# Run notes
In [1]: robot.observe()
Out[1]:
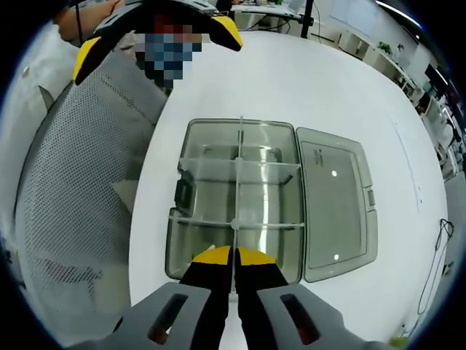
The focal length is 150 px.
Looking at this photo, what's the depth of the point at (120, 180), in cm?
Approx. 18.3 cm
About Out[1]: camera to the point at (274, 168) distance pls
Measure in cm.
Approx. 14.5 cm
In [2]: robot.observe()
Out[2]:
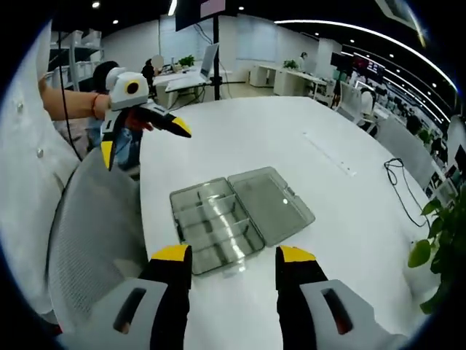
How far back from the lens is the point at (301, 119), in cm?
Approx. 66.2 cm
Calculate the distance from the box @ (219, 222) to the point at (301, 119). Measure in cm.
Approx. 64.3 cm
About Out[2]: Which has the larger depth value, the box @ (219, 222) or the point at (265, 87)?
The point at (265, 87)
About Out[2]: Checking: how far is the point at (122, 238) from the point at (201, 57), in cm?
Approx. 509.8 cm
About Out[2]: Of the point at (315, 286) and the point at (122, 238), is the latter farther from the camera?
Yes
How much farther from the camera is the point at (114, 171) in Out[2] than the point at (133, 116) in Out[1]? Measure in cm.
7.9 cm
